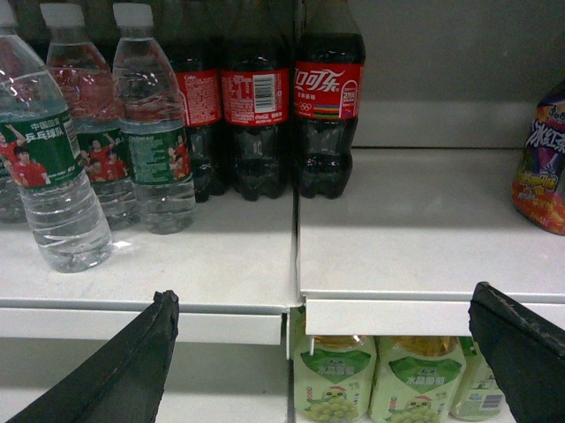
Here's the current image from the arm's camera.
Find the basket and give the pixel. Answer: I'd need a view that shows the basket, and this one doesn't.
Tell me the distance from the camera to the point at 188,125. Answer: 39.8 cm
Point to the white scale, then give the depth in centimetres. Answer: No white scale in view, so I can't say.
